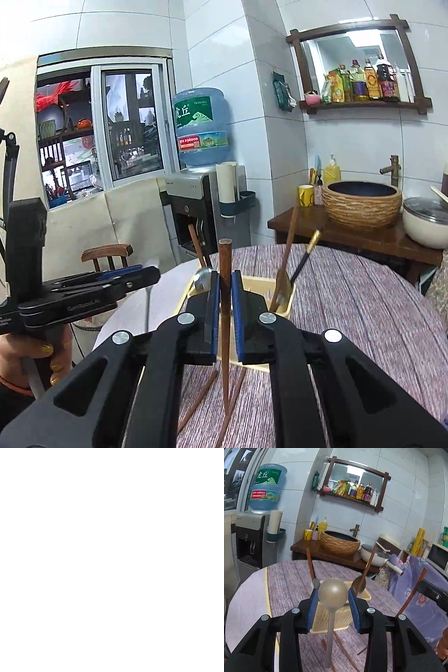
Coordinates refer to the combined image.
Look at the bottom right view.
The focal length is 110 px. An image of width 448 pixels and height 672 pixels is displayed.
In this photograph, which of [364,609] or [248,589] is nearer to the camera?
[364,609]

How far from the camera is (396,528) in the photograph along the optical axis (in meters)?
1.152

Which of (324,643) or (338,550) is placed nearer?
(324,643)

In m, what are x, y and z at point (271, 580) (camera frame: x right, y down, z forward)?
(-0.281, 0.086, 0.390)

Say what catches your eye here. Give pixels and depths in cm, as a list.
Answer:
- metal spoon (332, 591): 11.7 cm

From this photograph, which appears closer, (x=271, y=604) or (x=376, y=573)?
(x=271, y=604)

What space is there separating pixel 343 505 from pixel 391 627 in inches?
48.43

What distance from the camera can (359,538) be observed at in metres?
1.230

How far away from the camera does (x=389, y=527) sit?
45.58 inches

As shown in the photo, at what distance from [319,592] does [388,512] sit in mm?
1324

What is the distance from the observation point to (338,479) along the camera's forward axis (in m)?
0.972

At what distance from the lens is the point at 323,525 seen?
3.685 feet

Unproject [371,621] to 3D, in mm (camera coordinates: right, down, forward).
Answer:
(27, 46, 66)

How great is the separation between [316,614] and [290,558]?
831mm

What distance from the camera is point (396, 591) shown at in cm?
79.1

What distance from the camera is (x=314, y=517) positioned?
1.151 metres

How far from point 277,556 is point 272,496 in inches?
22.72

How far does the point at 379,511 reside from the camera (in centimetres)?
109.3
